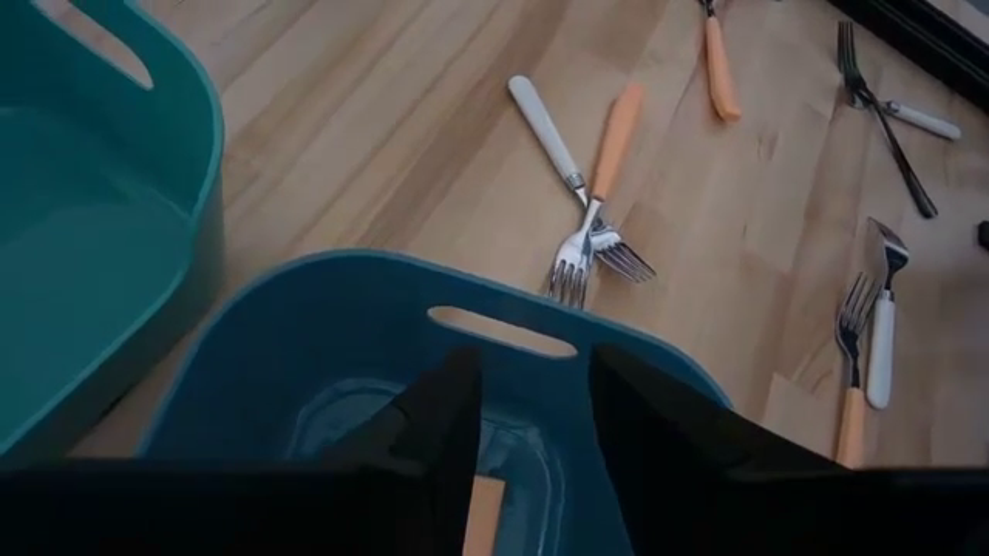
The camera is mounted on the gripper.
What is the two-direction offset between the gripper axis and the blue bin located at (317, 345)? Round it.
9 cm to the left / 4 cm down.
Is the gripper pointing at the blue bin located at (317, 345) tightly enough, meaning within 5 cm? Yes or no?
No.
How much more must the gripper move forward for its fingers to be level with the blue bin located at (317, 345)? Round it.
9 cm.
